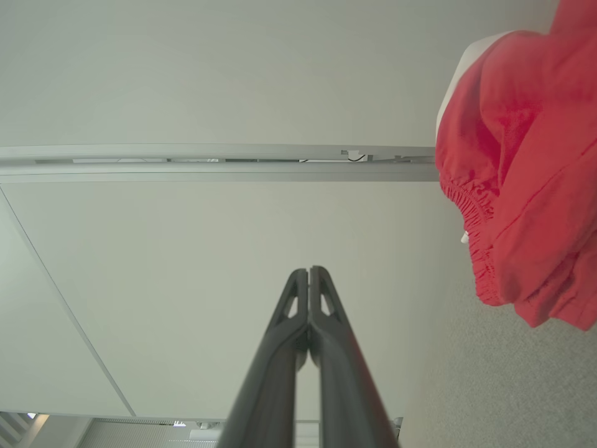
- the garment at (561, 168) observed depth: 13.0 centimeters
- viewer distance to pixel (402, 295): 79.2 centimeters
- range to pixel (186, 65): 57.4 centimeters
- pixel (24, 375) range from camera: 109.6 centimeters
